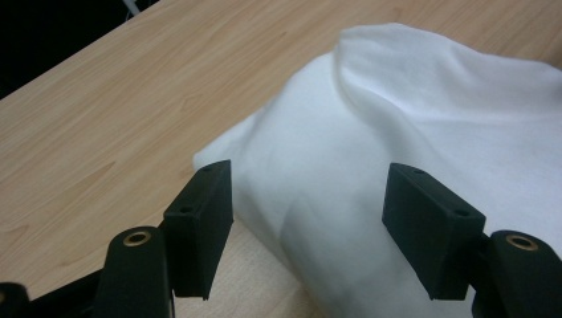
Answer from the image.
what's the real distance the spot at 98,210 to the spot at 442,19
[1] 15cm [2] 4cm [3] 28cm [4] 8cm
3
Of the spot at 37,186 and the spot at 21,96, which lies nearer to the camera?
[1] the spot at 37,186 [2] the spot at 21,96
1
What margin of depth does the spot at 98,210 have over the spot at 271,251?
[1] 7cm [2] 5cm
2
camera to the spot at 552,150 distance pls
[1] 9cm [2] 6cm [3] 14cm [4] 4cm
3
